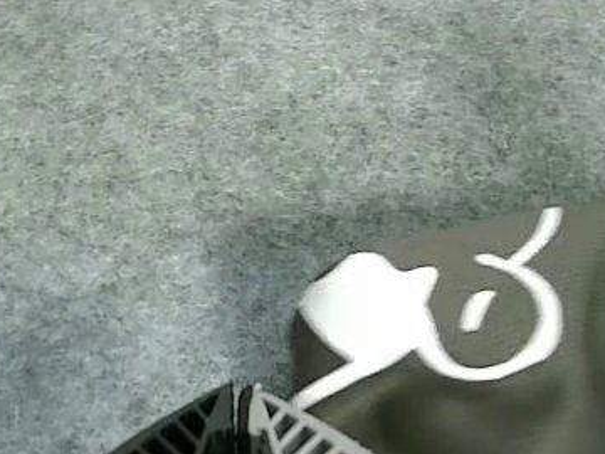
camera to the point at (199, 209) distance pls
approx. 20.0 cm
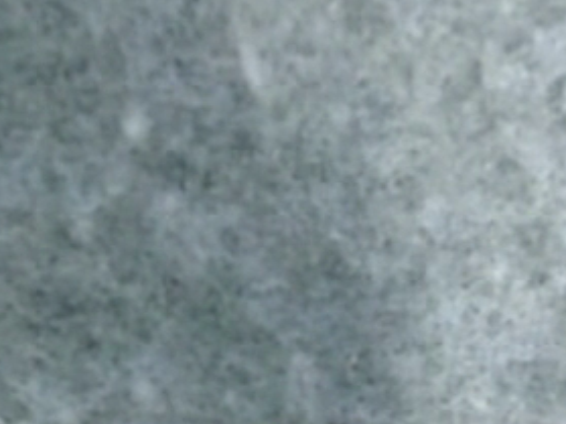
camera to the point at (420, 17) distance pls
approx. 11.7 cm
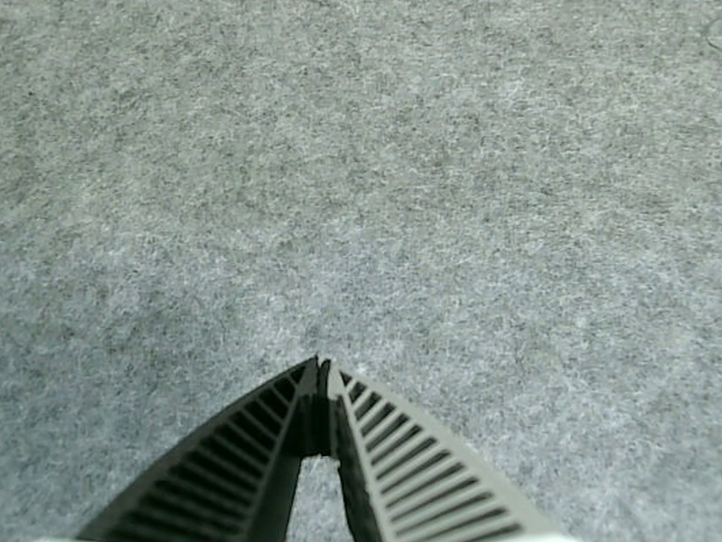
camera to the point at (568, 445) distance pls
approx. 18.3 cm
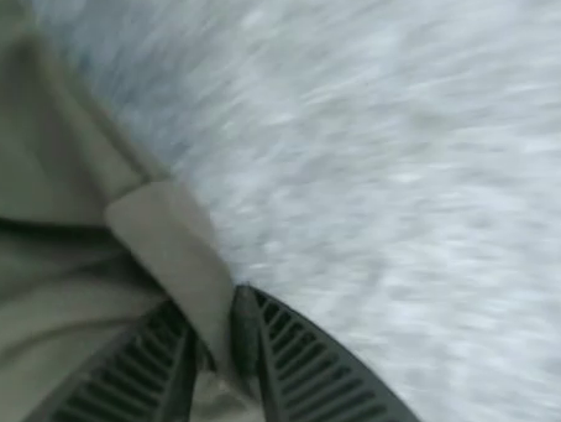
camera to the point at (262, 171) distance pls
approx. 17.3 cm
